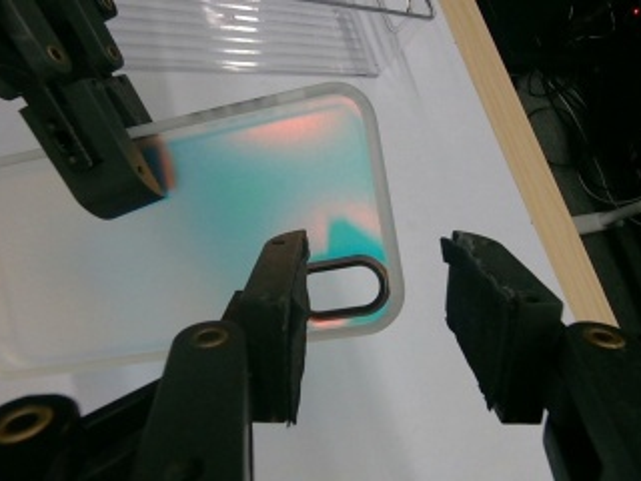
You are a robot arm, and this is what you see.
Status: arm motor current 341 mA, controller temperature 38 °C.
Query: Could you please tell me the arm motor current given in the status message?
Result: The arm motor current is 341 mA.
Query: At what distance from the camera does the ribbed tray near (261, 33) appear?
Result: 12.9 inches.
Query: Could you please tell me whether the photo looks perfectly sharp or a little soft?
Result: A little soft
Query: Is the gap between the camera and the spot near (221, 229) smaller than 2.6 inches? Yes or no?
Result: No.
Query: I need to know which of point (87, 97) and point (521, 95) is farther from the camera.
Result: Point (521, 95).
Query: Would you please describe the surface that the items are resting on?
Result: They are resting on a white tabletop with a light wooden edge.
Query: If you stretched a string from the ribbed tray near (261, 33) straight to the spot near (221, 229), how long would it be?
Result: 9.2 inches.
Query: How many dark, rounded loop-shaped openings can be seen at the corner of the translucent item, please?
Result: Just one
